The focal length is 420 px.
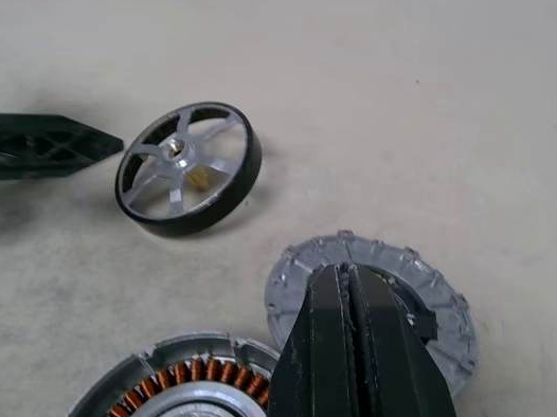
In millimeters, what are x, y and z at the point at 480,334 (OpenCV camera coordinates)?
(81, 51, 161)

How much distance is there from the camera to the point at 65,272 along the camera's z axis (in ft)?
0.662

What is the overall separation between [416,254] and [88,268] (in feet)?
0.511

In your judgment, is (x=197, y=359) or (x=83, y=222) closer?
(x=197, y=359)

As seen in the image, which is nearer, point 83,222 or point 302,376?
point 302,376

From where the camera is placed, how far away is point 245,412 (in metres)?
0.131

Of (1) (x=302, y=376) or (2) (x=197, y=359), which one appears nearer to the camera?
(1) (x=302, y=376)

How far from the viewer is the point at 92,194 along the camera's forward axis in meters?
0.239

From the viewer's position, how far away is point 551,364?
0.151 metres

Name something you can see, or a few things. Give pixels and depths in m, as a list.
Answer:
- motor housing [176,408]: 0.133 m
- lid [429,293]: 0.172 m

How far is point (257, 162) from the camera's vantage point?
21.9 centimetres

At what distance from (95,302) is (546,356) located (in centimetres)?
19.0

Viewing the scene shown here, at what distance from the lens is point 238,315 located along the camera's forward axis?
18.0 centimetres

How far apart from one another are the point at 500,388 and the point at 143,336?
0.465 ft

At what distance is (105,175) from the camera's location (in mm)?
249

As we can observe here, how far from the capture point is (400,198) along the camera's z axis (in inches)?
8.50

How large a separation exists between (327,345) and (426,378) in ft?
0.053

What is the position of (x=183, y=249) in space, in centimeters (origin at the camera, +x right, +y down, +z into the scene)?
(-4.6, 2.0, 20.7)
